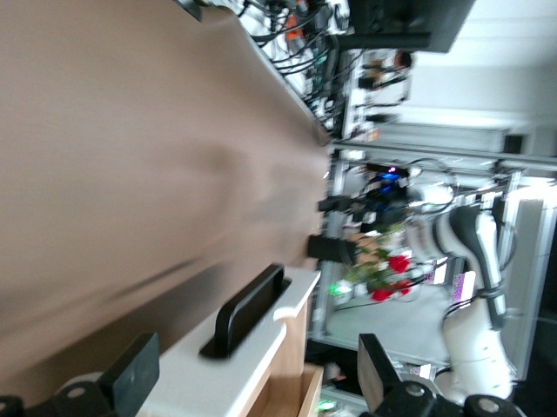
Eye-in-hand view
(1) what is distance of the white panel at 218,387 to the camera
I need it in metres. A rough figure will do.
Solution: about 0.24 metres
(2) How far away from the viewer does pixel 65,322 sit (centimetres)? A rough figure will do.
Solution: about 30 centimetres
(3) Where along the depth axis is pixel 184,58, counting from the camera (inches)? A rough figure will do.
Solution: about 16 inches
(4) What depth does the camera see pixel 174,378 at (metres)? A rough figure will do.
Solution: about 0.25 metres
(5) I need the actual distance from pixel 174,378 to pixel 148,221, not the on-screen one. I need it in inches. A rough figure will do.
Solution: about 8 inches
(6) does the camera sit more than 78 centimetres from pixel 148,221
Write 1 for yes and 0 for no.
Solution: 0
